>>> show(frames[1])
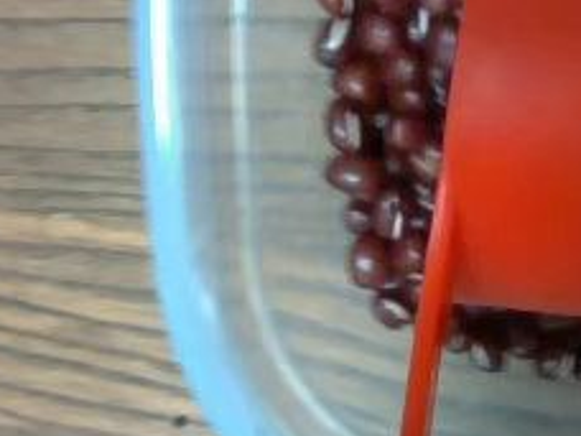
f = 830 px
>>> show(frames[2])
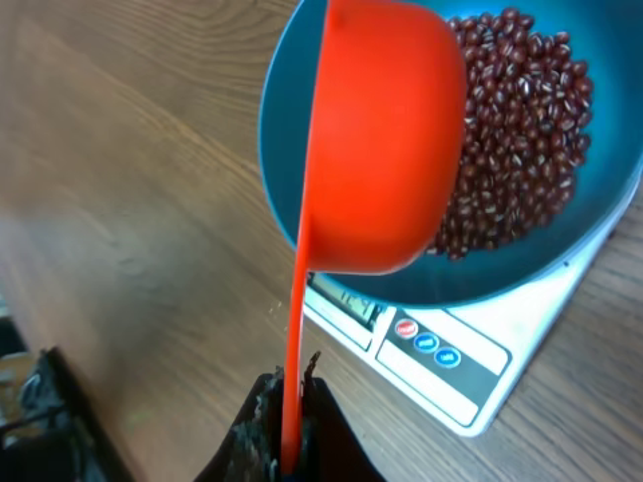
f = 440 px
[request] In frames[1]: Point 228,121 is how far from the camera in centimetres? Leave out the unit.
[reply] 17.0
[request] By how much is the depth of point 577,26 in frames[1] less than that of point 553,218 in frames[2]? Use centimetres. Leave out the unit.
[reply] 10.7
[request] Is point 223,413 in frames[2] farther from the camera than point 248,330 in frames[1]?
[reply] Yes
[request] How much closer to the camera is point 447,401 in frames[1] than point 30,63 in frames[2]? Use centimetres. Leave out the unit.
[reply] 48.6
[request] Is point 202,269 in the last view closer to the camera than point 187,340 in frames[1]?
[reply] No
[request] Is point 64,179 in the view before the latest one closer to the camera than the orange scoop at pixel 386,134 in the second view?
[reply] No
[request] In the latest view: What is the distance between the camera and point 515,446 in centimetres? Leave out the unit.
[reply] 24.6
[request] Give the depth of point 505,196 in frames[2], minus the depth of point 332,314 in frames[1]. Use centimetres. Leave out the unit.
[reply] 3.0
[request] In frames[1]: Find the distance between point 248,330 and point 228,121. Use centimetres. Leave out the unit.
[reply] 4.5
